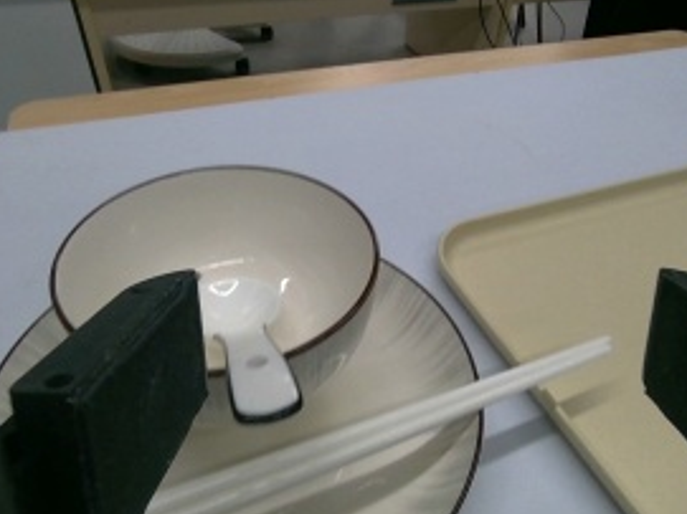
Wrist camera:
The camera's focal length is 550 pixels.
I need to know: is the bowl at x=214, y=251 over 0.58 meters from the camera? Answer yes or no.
No
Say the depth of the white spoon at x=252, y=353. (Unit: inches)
Approximately 6.0 inches
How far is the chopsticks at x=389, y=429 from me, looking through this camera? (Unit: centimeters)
Approximately 19.2 centimeters
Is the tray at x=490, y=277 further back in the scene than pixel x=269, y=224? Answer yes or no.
Yes
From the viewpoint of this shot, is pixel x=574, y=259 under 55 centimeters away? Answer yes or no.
Yes
